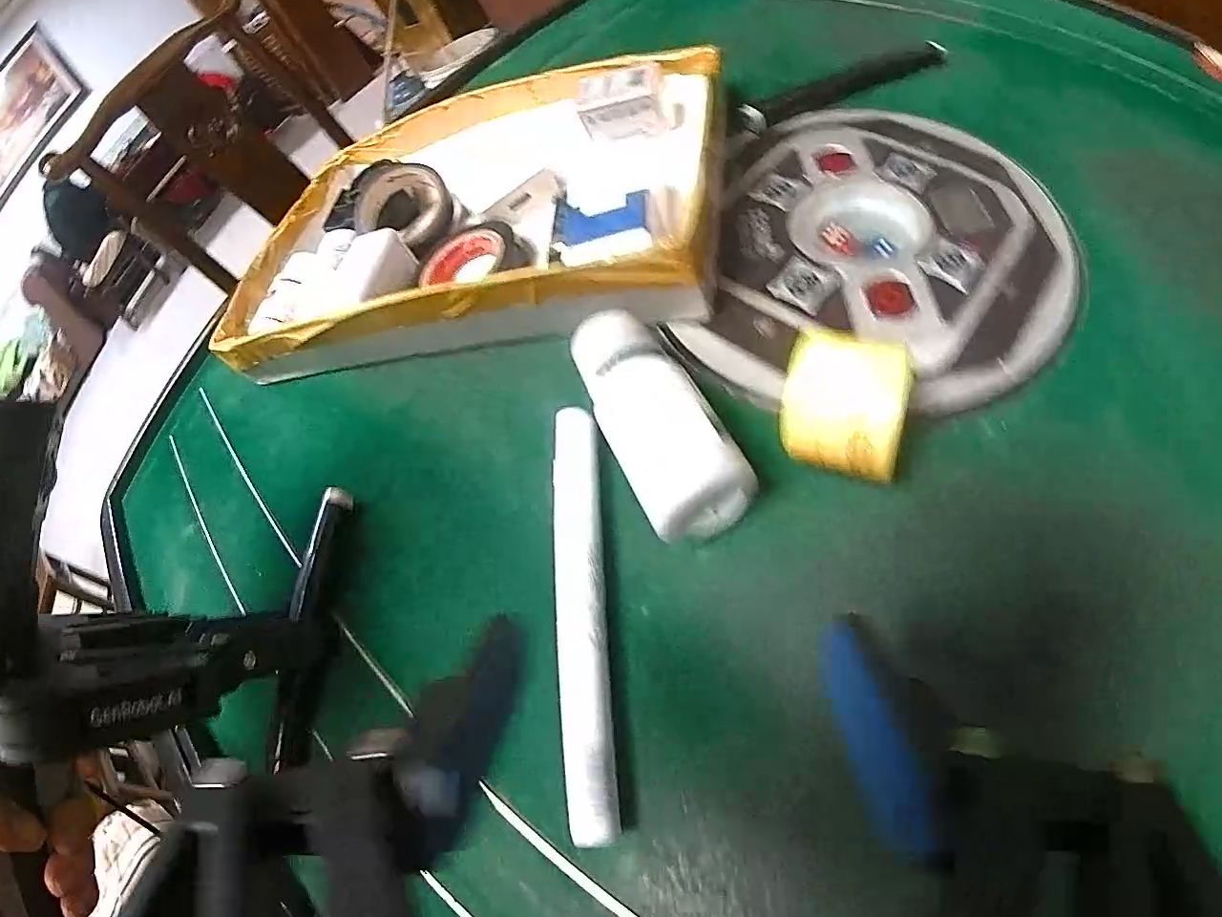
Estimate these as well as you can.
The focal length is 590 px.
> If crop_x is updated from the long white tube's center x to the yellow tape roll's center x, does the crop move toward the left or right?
right
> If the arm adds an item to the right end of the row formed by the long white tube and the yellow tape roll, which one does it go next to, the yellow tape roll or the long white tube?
the yellow tape roll
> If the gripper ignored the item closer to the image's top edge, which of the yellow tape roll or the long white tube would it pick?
the long white tube
